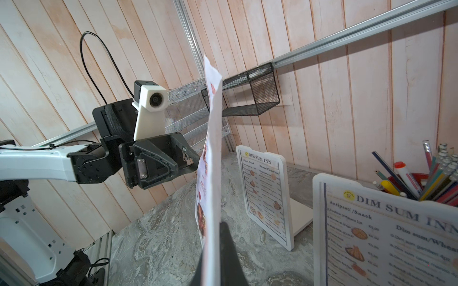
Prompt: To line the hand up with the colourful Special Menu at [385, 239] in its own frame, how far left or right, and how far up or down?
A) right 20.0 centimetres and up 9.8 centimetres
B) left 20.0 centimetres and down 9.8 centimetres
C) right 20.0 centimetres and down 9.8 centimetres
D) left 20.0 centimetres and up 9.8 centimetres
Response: C)

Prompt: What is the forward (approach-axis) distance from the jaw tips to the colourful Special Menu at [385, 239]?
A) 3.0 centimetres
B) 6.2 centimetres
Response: B)

